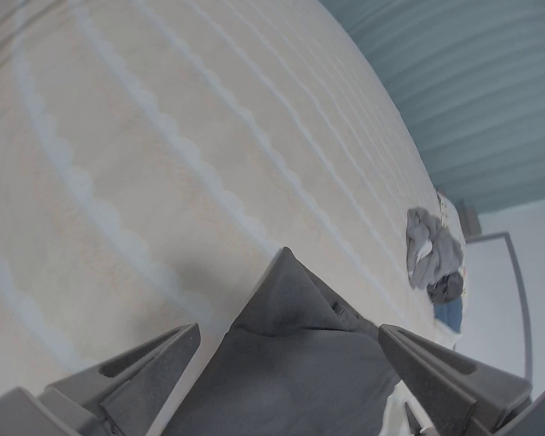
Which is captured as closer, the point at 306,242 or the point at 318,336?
the point at 318,336

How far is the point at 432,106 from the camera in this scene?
95.5cm

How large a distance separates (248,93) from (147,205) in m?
0.17

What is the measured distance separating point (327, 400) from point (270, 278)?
14.6cm

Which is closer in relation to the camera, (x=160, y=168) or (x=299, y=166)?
(x=160, y=168)

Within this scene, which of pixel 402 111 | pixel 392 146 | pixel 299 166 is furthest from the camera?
pixel 402 111

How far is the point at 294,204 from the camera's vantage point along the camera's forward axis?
0.20 m

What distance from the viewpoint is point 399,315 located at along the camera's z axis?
30.0 centimetres

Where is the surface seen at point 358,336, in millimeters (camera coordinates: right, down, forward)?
(94, 130, 179)

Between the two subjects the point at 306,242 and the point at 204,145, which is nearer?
the point at 204,145

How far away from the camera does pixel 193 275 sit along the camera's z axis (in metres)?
0.13

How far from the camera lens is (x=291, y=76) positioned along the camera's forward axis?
0.27 metres

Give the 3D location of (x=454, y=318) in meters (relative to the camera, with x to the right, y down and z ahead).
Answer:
(0.586, 0.314, 0.419)

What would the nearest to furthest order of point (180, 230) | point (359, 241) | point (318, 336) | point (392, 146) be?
point (180, 230) < point (318, 336) < point (359, 241) < point (392, 146)

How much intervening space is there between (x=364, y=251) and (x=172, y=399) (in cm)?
27.8

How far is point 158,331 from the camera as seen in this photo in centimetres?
10.3

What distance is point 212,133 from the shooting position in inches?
6.47

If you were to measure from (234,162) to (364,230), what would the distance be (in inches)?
8.45

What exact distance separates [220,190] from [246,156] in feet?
0.15

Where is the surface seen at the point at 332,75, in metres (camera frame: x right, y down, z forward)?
(0.127, -0.321, 0.373)

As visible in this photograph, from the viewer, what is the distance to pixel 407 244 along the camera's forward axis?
0.39 metres

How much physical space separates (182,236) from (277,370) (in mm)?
125

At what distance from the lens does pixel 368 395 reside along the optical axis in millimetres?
172
